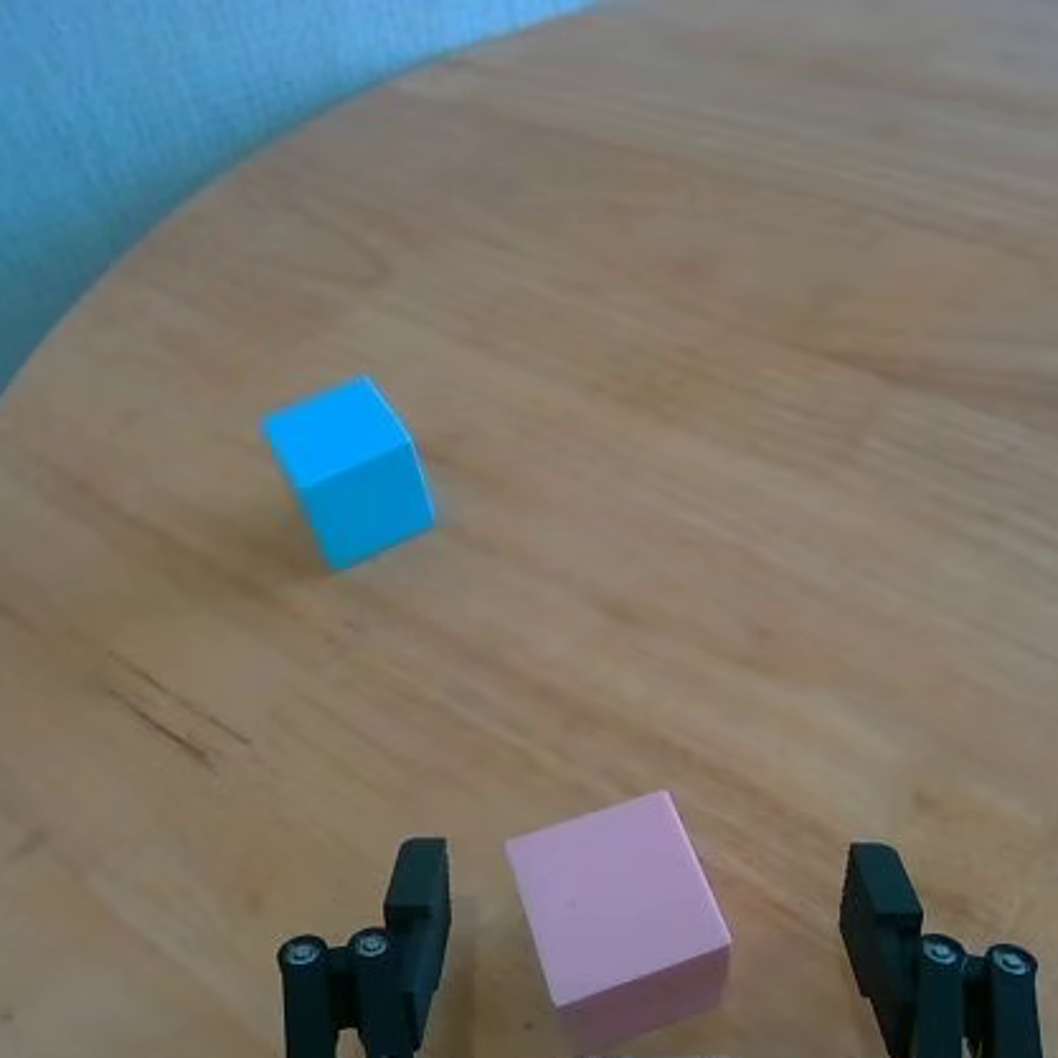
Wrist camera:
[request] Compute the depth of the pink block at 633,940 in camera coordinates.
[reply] 15.9 centimetres
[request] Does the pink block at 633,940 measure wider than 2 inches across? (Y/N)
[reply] N
